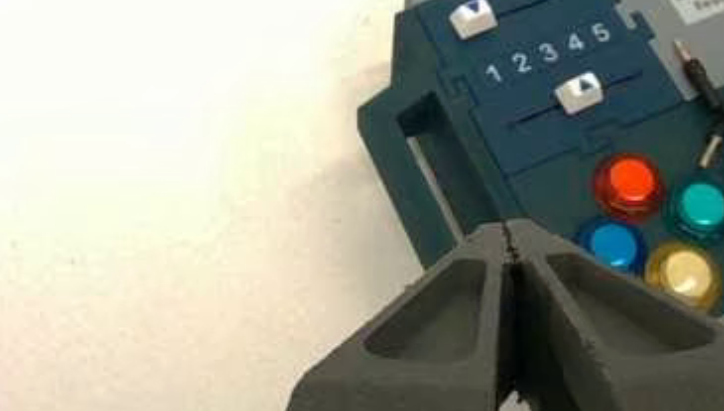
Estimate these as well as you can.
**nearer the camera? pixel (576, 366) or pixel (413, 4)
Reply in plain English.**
Comparing pixel (576, 366) and pixel (413, 4), the smaller distance from the camera belongs to pixel (576, 366).

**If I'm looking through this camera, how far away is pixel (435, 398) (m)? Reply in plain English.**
The photo places pixel (435, 398) at a depth of 0.083 m.

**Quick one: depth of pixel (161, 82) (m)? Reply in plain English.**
As far as I can tell, pixel (161, 82) is 0.496 m from the camera.

